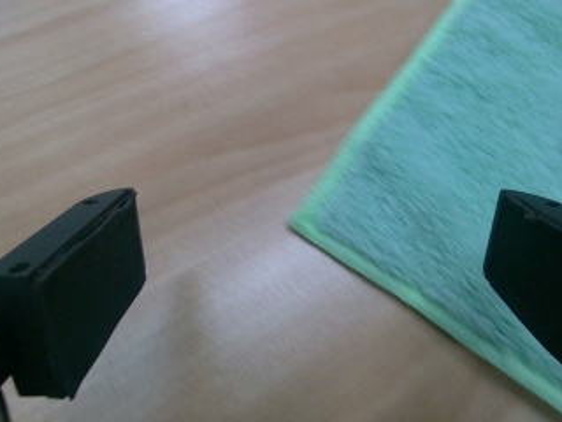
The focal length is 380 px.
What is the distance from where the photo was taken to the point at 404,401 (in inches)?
4.22

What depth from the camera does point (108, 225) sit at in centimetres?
8.0

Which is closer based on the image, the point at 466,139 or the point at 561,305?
the point at 561,305

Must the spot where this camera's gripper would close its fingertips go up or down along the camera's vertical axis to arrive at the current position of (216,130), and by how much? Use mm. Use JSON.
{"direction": "up", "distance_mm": 33}

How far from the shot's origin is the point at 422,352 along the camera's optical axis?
0.113 metres

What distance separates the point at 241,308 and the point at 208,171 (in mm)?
51

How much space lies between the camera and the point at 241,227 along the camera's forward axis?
130 millimetres

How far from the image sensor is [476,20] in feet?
0.561

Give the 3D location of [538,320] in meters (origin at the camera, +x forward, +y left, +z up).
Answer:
(0.080, -0.055, -0.024)

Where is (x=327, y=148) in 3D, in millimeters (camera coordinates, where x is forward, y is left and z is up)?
(143, -18, 23)

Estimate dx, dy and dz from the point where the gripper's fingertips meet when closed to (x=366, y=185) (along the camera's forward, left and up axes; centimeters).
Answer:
(2.5, -1.8, 1.1)

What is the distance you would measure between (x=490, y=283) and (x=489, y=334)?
0.099ft

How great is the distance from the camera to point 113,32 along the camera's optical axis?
170 millimetres

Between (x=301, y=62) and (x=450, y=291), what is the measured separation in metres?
0.108

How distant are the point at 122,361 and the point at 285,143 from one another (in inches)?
3.57

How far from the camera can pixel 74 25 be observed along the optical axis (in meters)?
0.172

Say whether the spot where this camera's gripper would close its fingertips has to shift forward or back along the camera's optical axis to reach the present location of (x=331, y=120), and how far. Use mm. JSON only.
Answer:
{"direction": "forward", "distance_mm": 37}

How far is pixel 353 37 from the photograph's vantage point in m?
0.167

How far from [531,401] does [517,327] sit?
0.81 inches

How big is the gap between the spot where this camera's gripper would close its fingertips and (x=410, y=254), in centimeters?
3.6

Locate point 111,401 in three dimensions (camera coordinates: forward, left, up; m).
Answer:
(0.109, 0.048, -0.054)

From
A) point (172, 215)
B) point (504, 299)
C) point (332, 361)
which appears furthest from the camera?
point (172, 215)

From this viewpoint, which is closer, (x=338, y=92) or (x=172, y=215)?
(x=172, y=215)

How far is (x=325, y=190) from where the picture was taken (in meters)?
0.136

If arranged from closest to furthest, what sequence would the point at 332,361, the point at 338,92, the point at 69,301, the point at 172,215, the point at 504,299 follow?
1. the point at 69,301
2. the point at 504,299
3. the point at 332,361
4. the point at 172,215
5. the point at 338,92

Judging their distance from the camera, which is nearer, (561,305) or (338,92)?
(561,305)

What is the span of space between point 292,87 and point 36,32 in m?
0.118
